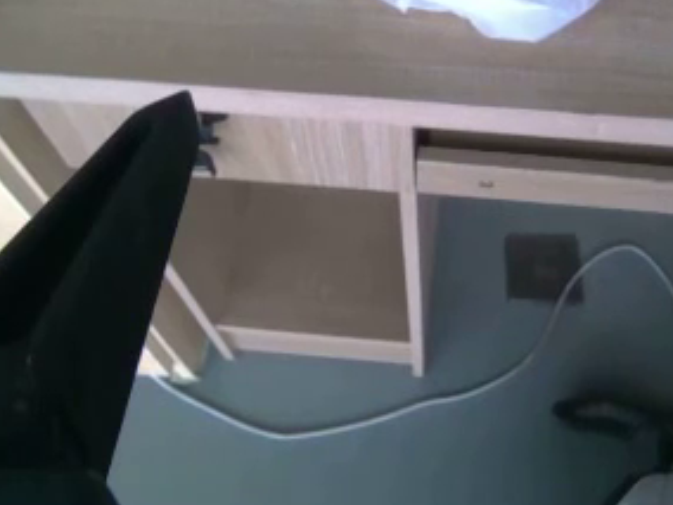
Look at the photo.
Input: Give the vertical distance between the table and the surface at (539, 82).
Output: 0.0 cm.
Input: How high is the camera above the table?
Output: 40.9 cm.
